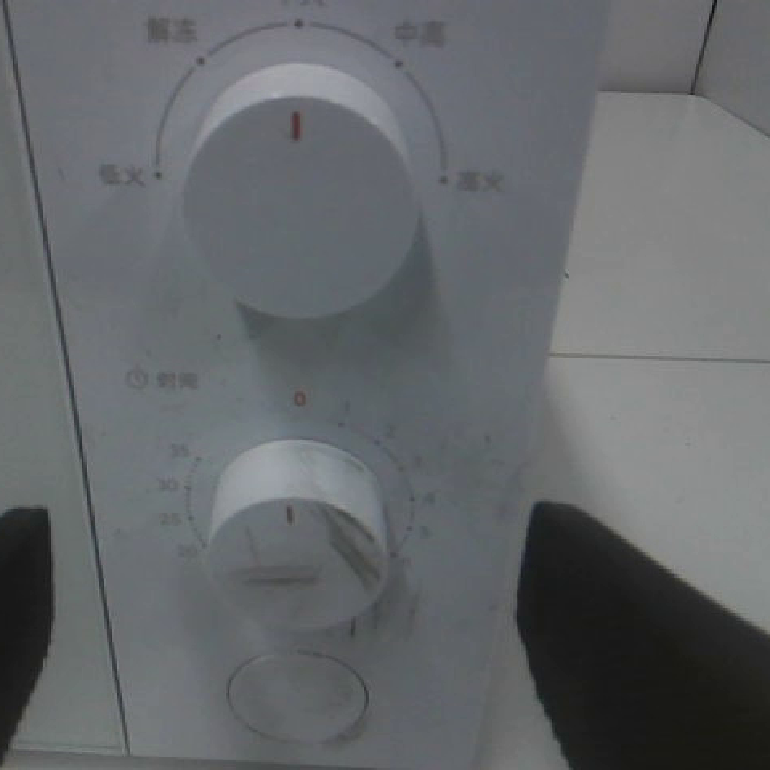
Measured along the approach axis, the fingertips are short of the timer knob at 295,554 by 0.031 metres.
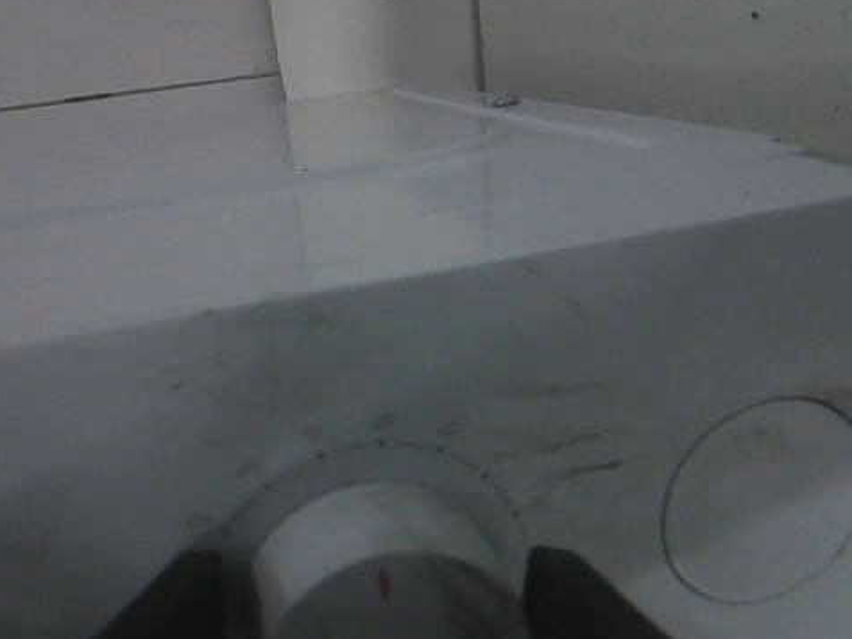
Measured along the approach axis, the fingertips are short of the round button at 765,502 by 0.019 metres.
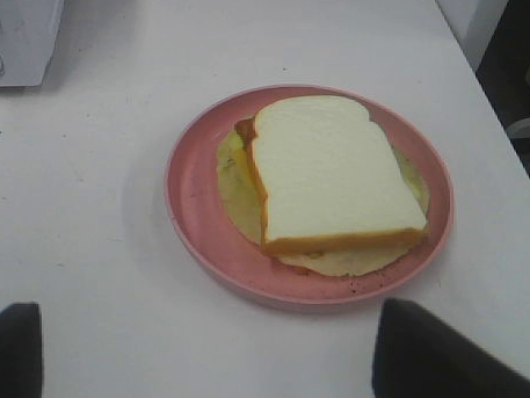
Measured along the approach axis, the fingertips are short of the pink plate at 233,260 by 0.265 metres.
